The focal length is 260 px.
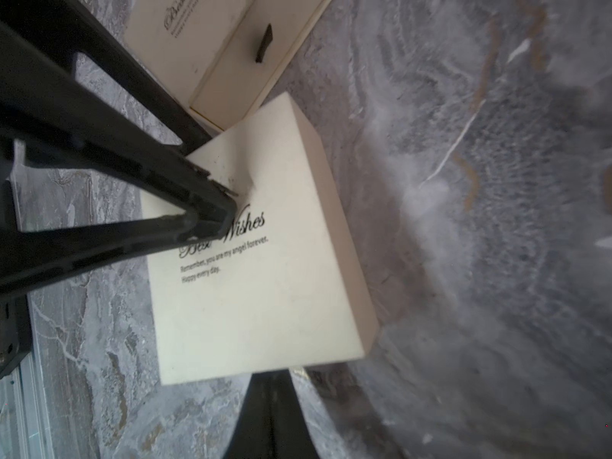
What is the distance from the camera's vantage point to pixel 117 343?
15.6cm

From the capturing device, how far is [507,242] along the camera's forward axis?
0.091m

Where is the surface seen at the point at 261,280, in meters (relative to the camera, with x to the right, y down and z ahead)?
(-0.015, 0.015, 0.082)

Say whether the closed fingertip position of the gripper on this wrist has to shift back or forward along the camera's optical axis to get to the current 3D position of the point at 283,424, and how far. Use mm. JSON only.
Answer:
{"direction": "back", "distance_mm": 30}

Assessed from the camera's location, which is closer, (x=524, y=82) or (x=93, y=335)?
(x=524, y=82)

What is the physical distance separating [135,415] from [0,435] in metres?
0.210

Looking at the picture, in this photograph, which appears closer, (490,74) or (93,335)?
(490,74)

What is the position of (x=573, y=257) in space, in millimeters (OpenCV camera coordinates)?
(76, 7, 85)

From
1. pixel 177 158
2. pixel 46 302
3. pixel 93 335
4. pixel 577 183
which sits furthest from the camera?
pixel 46 302

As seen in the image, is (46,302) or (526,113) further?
(46,302)

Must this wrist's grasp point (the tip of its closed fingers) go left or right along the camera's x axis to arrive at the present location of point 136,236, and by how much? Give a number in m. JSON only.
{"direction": "left", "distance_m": 0.037}

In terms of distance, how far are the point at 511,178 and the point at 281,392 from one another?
9.5cm

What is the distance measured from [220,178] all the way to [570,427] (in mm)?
124

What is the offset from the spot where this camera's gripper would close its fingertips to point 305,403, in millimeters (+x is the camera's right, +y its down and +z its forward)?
(12, 18, 13)

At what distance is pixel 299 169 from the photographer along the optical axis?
0.266 feet

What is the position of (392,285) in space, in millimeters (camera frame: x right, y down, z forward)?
(31, 19, 101)

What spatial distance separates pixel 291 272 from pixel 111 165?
0.180 ft

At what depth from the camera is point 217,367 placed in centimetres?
8.5

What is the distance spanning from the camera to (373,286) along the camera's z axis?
103 millimetres

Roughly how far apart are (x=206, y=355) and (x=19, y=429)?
0.271 meters

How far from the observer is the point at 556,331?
0.278 ft

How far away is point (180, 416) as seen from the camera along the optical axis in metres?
0.131

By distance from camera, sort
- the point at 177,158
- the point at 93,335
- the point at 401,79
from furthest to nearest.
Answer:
the point at 93,335 → the point at 401,79 → the point at 177,158

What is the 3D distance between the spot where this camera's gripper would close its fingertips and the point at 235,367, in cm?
1.8

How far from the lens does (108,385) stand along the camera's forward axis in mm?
155

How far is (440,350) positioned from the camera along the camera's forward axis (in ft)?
0.308
